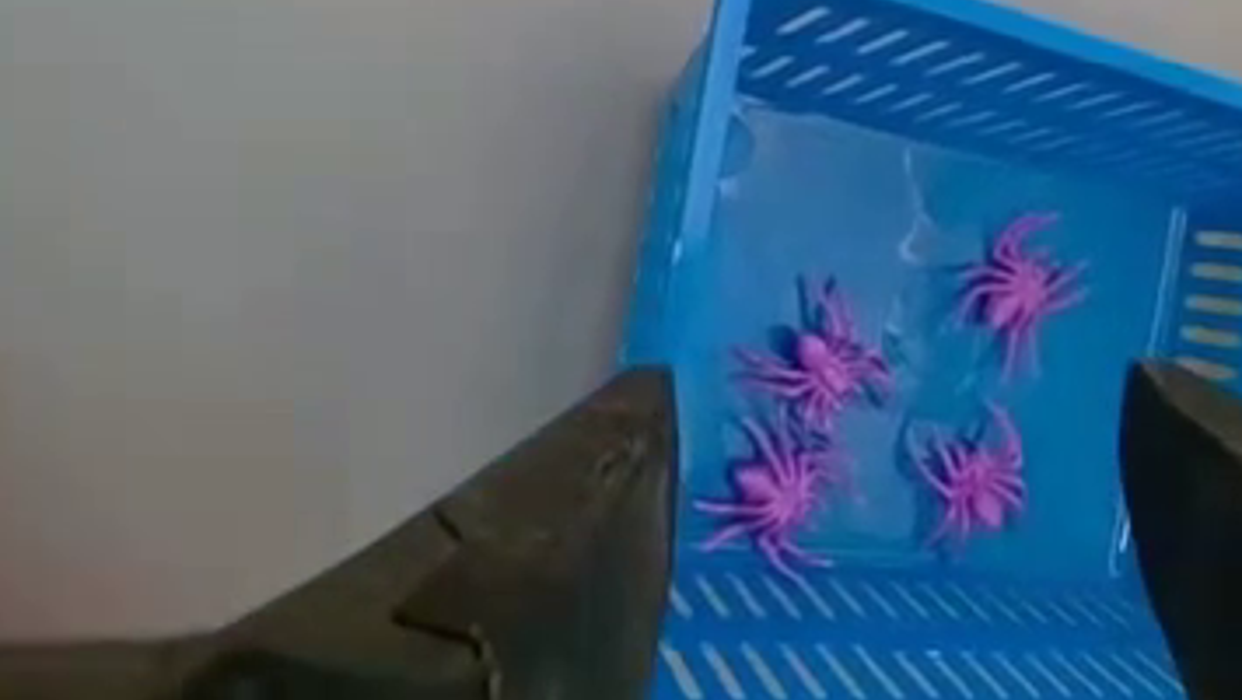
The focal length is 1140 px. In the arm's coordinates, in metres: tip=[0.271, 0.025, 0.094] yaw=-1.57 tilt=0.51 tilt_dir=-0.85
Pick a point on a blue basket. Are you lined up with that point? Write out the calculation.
Blue basket: pixel (893, 117)
Where the gripper would land: (618, 329)
Gap right in the picture ≈ 0.050 m
Gap up in the picture ≈ 0.039 m
Picture right, in the arm's axes = (cos(yaw), sin(yaw)) = (cos(-1.57), sin(-1.57)) = (0.001, -1.000)
Picture up, in the arm's axes = (-sin(yaw), cos(yaw)) = (1.000, 0.001)
Move = gap right × picture right + gap up × picture up = 0.050 × (0.001, -1.000) + 0.039 × (1.000, 0.001) = (0.039, -0.050) m
Target = tip + move = (0.271, 0.025) + (0.039, -0.050) = (0.310, -0.025) m
Length of the move = √(0.039² + (-0.050)²) = 0.063 m
Lined up (within 0.02 m)? 0.063 ≥ 0.02, so no
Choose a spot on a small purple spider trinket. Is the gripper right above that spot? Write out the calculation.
Small purple spider trinket: pixel (974, 467)
Where the gripper would land: (618, 329)
Gap right in the picture ≈ 0.074 m
Gap up in the picture ≈ -0.031 m
Picture right, in the arm's axes = (cos(yaw), sin(yaw)) = (cos(-1.57), sin(-1.57)) = (0.001, -1.000)
Picture up, in the arm's axes = (-sin(yaw), cos(yaw)) = (1.000, 0.001)
Move = gap right × picture right + gap up × picture up = 0.074 × (0.001, -1.000) + (-0.031) × (1.000, 0.001) = (-0.031, -0.074) m
Target = tip + move = (0.271, 0.025) + (-0.031, -0.074) = (0.240, -0.049) m
Length of the move = √((-0.031)² + (-0.074)²) = 0.080 m
Lined up (within 0.02 m)? 0.080 ≥ 0.02, so no
